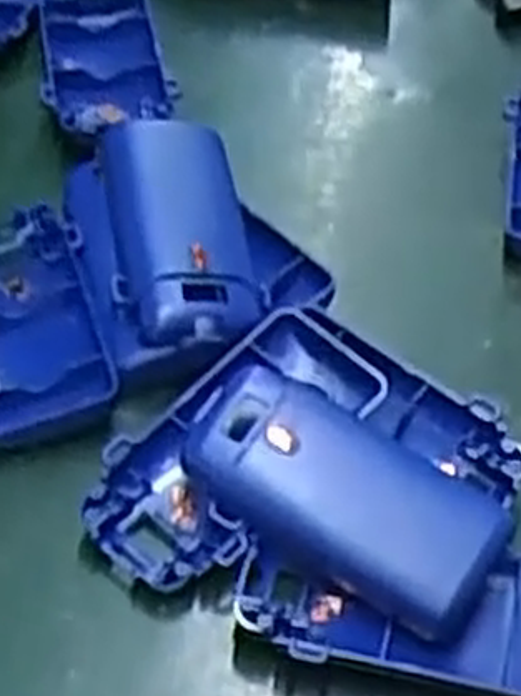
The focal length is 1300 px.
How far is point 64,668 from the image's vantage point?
13.85 inches

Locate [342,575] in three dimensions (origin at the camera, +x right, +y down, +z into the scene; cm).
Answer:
(2.3, 6.4, 35.8)

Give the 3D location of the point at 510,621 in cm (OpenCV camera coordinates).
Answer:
(7.0, 7.7, 35.8)

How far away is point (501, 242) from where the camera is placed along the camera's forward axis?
473mm

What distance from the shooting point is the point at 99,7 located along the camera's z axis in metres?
0.56

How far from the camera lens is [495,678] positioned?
0.35 metres

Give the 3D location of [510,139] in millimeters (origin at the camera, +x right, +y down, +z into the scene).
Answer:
(97, -81, 511)

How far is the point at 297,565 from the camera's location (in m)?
0.37

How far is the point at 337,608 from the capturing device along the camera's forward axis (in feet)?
1.19

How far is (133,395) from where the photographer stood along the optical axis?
41.7 centimetres

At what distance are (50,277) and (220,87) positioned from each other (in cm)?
12.8

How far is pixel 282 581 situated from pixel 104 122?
0.22 metres

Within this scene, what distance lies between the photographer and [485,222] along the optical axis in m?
0.49

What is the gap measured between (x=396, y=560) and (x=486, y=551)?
25 millimetres

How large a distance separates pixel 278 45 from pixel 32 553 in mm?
283

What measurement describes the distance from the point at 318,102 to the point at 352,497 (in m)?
0.23

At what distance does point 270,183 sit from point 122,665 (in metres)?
0.20

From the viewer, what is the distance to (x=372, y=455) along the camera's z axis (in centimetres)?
36.8
